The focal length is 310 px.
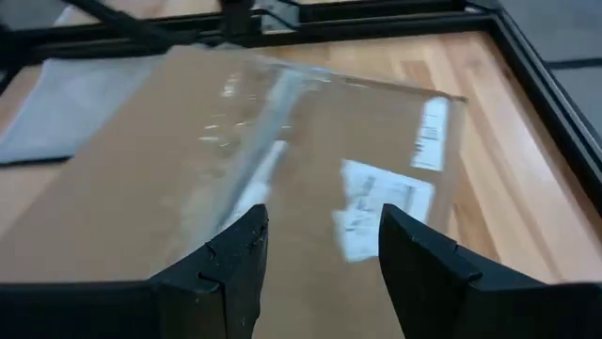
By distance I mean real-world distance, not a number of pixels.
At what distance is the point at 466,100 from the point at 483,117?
0.105 feet

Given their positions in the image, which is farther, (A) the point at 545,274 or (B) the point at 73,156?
(B) the point at 73,156

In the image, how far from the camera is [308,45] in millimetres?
464

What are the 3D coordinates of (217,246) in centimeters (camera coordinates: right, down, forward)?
(-1.9, 1.9, 7.2)

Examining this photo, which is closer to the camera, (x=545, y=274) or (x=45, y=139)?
(x=545, y=274)

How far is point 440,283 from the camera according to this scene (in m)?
0.07

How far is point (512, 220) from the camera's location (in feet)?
0.97

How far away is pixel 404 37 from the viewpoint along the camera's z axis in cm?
46.1

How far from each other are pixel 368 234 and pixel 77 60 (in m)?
0.51

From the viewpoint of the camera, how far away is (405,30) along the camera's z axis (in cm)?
45.6

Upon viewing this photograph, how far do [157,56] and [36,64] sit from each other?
20.2 centimetres

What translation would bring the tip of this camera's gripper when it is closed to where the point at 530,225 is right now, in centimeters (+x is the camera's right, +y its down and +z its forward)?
(21.2, 3.8, 18.3)

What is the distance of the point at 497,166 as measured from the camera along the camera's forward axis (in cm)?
33.0

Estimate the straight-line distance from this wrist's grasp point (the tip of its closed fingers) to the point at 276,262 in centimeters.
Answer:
19.2

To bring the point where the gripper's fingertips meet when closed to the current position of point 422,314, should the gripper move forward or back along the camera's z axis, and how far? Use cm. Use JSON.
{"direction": "back", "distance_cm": 3.7}

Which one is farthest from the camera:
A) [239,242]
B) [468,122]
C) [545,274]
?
[468,122]

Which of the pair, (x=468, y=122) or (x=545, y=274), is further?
(x=468, y=122)

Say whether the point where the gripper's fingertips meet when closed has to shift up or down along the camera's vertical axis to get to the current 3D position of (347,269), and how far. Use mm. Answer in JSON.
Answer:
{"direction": "down", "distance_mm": 75}

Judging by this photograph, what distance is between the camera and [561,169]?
322 millimetres

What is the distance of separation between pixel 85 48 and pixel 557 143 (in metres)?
0.66

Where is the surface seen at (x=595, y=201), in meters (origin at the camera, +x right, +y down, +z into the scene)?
(0.291, 0.035, 0.298)

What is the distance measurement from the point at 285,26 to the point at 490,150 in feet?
1.05

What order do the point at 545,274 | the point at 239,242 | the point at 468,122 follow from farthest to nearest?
1. the point at 468,122
2. the point at 545,274
3. the point at 239,242

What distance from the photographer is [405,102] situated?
0.39m

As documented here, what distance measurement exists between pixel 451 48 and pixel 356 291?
36.8 centimetres

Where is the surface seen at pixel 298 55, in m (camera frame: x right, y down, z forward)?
(0.000, -0.165, 0.453)

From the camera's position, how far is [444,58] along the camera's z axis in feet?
1.41
